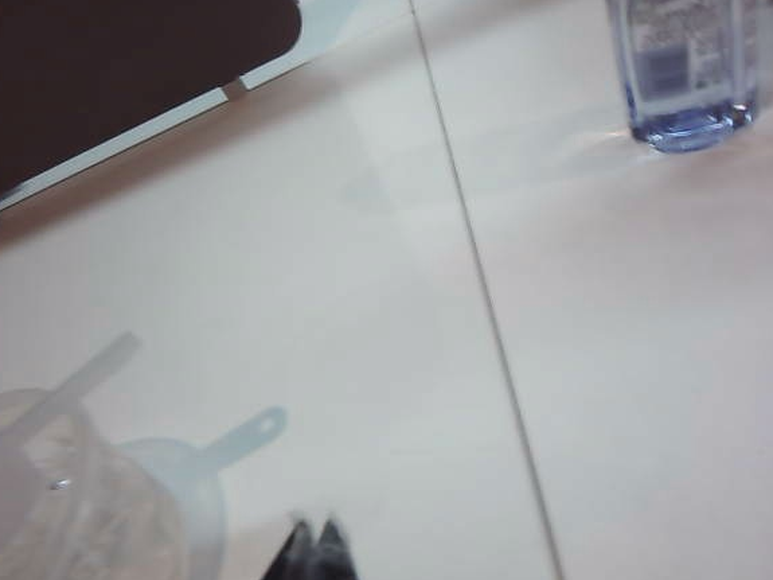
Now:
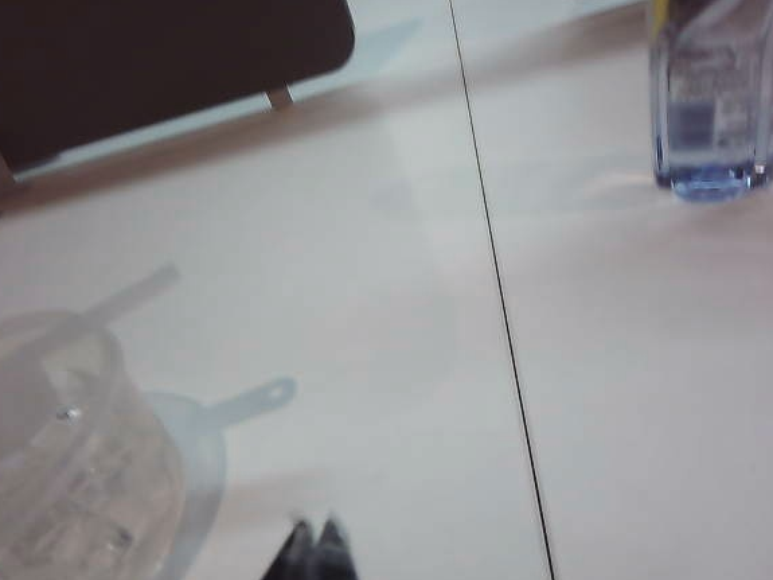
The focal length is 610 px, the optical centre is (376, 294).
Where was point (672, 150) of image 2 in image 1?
[645, 99]
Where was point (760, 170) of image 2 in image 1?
[740, 109]
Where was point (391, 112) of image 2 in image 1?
[350, 89]
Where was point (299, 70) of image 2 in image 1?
[247, 62]
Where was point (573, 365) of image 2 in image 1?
[568, 358]
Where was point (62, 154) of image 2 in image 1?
[24, 183]
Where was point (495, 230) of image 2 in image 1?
[471, 212]
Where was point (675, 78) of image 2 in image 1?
[638, 26]
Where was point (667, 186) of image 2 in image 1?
[644, 139]
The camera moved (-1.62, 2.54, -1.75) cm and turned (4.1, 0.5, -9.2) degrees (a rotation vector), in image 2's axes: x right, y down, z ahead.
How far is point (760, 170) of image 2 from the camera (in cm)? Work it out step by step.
Same point in image 1: (740, 109)
Lens distortion: small
Corrected for the turn = (740, 109) rotated by (-4.1, -0.5, 9.2) degrees = (748, 215)
Shift in y = 215 − 170 = 45 px
Pixels from centre = 215 − 294 = -79 px
Depth = (focal length × move down − pixels from centre × move ahead) ÷ shift = (610 × 2.54 − (-79) × (-1.75)) ÷ 45 = (1549.4 − 138.25) ÷ 45 = 1411.15 ÷ 45 = 31.4 cm
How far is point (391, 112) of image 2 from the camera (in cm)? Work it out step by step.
Same point in image 1: (350, 89)
Lens distortion: small
Corrected for the turn = (350, 89) rotated by (-4.1, -0.5, 9.2) degrees = (374, 134)
Shift in y = 134 − 112 = 22 px
Pixels from centre = 134 − 294 = -160 px
Depth = (focal length × move down − pixels from centre × move ahead) ÷ shift = (610 × 2.54 − (-160) × (-1.75)) ÷ 22 = (1549.4 − 280) ÷ 22 = 1269.4 ÷ 22 = 57.7 cm
